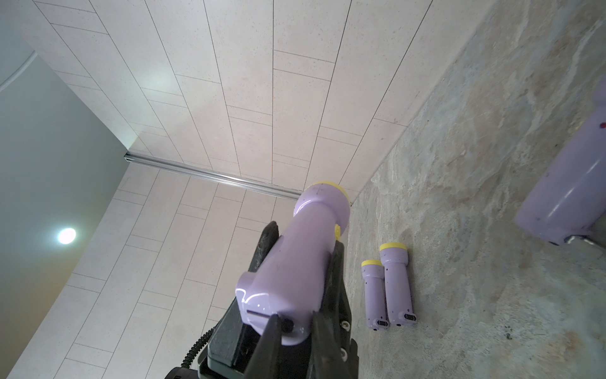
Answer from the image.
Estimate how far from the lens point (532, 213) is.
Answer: approximately 168 millimetres
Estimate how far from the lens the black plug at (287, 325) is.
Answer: approximately 97 millimetres
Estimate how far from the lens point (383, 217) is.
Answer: approximately 519 millimetres
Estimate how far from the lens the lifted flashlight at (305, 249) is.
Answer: approximately 122 millimetres
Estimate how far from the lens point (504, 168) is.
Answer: approximately 234 millimetres
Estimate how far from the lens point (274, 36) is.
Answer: approximately 417 millimetres
